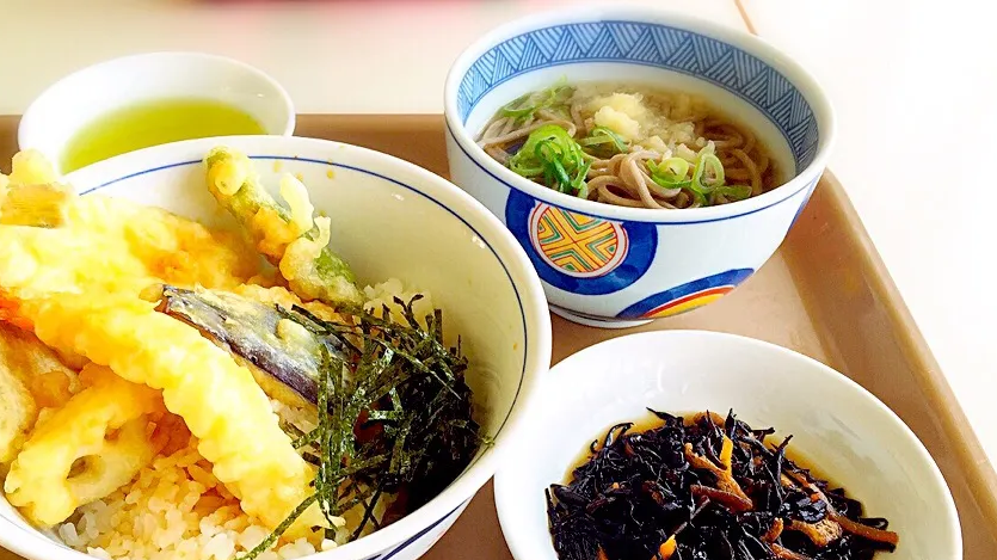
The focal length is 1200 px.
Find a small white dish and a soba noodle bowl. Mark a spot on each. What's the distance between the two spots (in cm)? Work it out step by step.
Small white dish: at (759, 402), depth: about 37.6 cm
Soba noodle bowl: at (628, 146), depth: about 41.0 cm
Difference across the image: about 9.6 cm
Depth difference = 41.0 - 37.6 = 3.4 cm
Distance = sqrt(difference across the image^2 + depth difference^2) = sqrt(9.6^2 + 3.4^2) = 10.2 cm
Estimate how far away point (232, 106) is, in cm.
42.7
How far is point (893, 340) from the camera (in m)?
0.390
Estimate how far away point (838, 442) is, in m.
0.363
